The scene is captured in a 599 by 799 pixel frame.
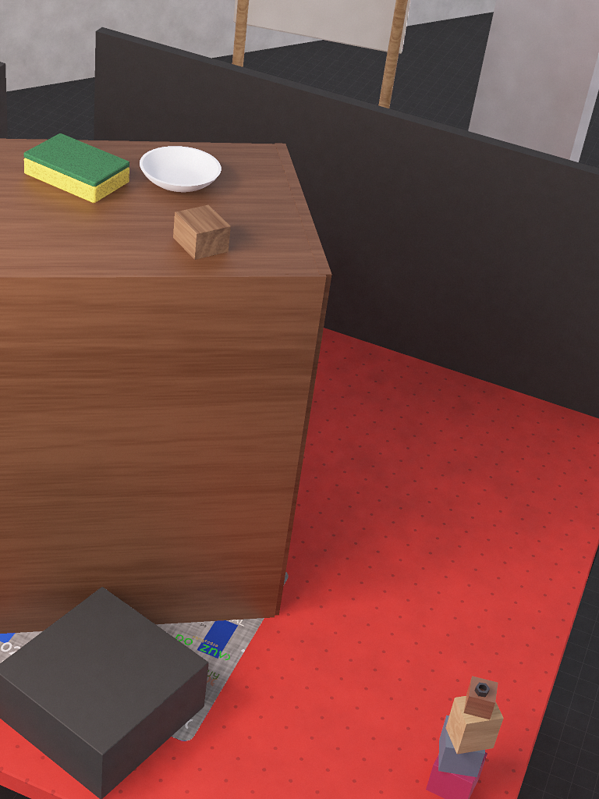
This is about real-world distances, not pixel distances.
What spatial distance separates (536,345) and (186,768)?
0.88m

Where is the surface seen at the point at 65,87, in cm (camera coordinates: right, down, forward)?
(-76.5, -102.3, 422.1)

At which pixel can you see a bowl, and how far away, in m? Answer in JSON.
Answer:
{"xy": [180, 168], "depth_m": 1.420}

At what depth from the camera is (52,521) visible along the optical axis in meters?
1.43

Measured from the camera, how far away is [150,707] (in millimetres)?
1377

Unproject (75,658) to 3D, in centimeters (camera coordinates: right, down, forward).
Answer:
(-24.7, 28.4, 141.7)

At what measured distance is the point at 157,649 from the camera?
4.723 ft

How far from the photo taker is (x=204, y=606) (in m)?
1.57

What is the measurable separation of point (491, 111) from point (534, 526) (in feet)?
7.65

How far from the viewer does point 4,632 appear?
1.53 metres

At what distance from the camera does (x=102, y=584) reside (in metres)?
1.51

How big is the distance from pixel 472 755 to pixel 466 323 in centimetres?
80.0

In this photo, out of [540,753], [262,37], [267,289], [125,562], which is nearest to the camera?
[267,289]

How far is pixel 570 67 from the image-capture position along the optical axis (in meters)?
3.70

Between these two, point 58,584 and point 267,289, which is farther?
point 58,584

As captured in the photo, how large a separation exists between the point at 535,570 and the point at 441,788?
397 millimetres

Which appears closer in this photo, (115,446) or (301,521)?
(115,446)

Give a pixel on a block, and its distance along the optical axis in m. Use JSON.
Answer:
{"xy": [479, 702], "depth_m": 1.329}

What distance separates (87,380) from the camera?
1319 millimetres
